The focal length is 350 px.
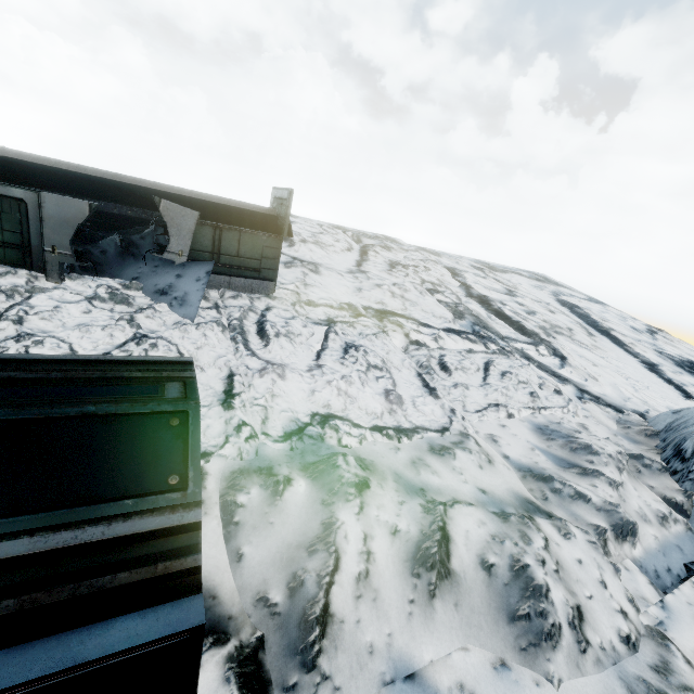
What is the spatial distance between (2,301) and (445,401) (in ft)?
41.7

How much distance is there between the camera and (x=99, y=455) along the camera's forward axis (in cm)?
246

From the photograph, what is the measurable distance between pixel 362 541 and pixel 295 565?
45.7 inches

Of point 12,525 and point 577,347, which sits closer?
point 12,525

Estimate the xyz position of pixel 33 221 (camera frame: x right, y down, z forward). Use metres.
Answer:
(-9.25, -3.69, 10.23)

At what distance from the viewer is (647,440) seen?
12547mm

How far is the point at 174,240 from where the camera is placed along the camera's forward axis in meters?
12.2

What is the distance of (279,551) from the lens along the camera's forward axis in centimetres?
553

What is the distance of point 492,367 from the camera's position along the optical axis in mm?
14406

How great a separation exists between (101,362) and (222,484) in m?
4.13

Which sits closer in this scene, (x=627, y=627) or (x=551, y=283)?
(x=627, y=627)

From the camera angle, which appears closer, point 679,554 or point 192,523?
point 192,523

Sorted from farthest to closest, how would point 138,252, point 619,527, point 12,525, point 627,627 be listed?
point 138,252 > point 619,527 > point 627,627 > point 12,525

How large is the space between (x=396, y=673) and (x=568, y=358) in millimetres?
18356

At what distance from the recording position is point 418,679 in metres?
4.70

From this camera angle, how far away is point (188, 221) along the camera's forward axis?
1220cm

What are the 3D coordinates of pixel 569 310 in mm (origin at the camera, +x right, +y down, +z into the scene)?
(19346, -3154, 30125)

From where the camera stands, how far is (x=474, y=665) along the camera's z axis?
502 cm

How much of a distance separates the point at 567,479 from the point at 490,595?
477 centimetres

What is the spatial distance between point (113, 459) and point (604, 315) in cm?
3983

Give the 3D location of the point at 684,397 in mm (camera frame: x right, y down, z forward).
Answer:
(18541, 2768, 19047)

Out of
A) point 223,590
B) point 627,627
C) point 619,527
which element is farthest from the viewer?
point 619,527

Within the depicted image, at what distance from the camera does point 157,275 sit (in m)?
12.3
